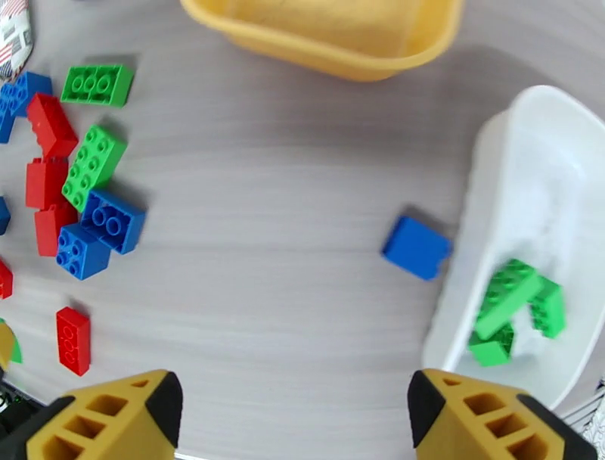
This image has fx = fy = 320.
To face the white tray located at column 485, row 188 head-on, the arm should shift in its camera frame up.
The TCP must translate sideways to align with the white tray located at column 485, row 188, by 4.4 inches right.
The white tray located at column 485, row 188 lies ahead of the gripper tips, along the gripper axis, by 4.2 inches.
